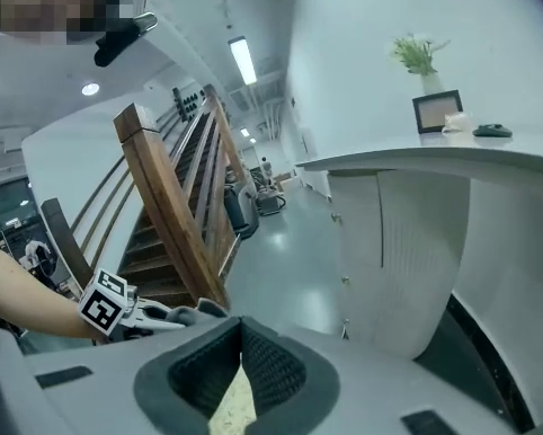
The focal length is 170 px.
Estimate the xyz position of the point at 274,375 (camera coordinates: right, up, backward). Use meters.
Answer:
(0.005, -0.080, -0.066)

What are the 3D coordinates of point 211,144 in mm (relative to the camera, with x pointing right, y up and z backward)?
(-670, 854, -1821)

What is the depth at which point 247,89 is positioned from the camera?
2.863 metres

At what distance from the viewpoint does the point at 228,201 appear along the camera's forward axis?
197.8cm

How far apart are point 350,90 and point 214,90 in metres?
2.182

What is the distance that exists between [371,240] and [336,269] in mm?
848

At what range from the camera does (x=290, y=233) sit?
1953 mm

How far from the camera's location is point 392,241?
0.343m

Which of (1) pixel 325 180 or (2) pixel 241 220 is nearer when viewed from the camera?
(2) pixel 241 220

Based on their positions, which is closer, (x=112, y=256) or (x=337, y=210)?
(x=337, y=210)

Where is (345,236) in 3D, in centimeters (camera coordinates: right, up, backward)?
(20.5, -4.9, -46.1)

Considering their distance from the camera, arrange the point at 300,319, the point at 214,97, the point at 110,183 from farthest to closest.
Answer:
the point at 214,97 → the point at 110,183 → the point at 300,319

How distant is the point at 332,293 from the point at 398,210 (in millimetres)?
791

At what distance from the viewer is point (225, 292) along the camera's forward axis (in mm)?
1021

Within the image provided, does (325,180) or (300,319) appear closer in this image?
(300,319)

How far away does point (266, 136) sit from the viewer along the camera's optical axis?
532.9 centimetres

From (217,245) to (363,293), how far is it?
1.240 meters

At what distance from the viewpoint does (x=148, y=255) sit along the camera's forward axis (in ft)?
4.883

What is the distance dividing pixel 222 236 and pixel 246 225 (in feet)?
1.852

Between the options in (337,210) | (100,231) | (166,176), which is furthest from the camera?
(100,231)

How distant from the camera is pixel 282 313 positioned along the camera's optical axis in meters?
0.901

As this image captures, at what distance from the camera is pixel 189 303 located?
1069mm

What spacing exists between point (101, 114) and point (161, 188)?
2.551m
